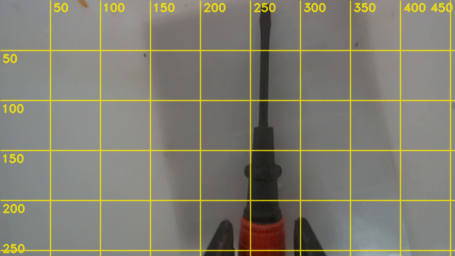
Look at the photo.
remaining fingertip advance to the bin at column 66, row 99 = 45 millimeters.
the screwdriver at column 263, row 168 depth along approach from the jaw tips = 11 millimeters.
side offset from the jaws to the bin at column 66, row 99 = 93 millimeters left.
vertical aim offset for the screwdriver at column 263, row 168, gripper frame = 21 millimeters up.
